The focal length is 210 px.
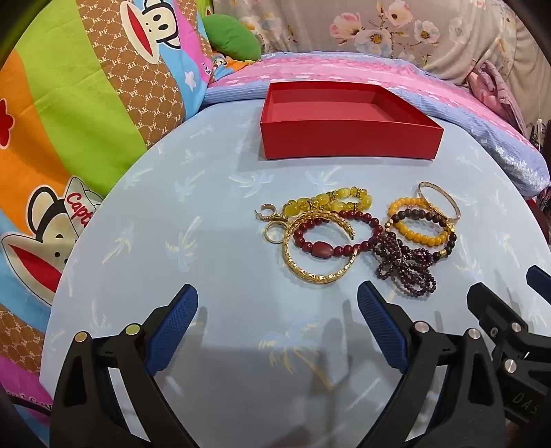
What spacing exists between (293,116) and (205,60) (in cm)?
40.4

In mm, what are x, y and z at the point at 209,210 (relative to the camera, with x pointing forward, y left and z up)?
(203, 66, 13)

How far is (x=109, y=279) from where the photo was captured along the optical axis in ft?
0.51

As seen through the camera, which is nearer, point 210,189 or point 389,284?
point 389,284

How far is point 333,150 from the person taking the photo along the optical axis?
0.23 metres

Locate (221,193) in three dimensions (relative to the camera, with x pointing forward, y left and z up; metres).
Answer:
(0.219, 0.058, 0.032)

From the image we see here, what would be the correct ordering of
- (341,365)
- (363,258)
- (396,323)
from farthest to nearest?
(363,258) > (341,365) > (396,323)

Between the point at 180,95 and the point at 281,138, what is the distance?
11.81 inches

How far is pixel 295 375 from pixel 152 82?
459 mm

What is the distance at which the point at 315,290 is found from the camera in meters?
0.14

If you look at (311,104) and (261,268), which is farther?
(311,104)

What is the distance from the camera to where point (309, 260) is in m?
0.16

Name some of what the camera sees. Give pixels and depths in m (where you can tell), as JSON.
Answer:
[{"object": "bracelets", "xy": [344, 234]}, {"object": "red box", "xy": [348, 138], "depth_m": 0.221}, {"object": "blue table", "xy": [207, 214], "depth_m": 0.201}]

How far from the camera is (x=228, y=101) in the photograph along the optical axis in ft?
1.52

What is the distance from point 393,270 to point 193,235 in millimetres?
171

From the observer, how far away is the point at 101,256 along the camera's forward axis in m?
0.17

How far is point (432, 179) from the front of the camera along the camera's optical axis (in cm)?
20.6

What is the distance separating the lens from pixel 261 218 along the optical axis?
0.19 meters
